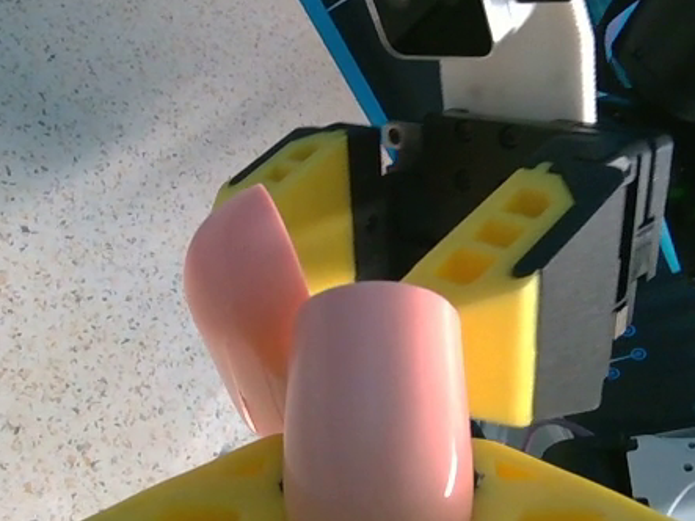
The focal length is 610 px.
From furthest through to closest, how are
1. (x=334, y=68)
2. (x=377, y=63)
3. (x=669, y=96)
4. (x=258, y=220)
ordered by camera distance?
(x=377, y=63), (x=334, y=68), (x=669, y=96), (x=258, y=220)

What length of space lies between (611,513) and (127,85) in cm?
35.4

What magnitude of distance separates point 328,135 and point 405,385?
14.0 centimetres

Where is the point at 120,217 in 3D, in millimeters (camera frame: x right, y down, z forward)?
(-118, -23, 322)

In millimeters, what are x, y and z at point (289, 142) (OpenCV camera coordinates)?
(-18, -38, 196)

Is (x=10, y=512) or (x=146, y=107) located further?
(x=146, y=107)

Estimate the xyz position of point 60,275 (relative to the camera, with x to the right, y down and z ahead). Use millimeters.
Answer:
(-131, 7, 284)

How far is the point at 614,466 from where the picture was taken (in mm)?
418

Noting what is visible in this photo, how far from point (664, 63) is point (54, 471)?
27.7cm

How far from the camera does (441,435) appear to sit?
62mm

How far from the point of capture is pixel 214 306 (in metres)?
0.104

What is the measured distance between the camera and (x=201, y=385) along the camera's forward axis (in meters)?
0.330

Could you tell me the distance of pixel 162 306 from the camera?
32.6 centimetres

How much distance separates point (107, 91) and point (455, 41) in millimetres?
243

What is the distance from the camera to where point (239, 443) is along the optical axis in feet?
1.107

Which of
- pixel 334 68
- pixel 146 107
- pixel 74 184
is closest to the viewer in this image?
pixel 74 184

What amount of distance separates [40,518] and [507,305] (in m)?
0.218

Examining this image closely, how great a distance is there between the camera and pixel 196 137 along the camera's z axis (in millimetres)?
393

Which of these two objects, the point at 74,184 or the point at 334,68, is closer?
the point at 74,184

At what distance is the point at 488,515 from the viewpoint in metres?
0.071

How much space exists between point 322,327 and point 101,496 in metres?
0.241

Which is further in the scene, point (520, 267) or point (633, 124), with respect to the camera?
point (633, 124)

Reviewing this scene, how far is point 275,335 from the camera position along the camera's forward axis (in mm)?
100
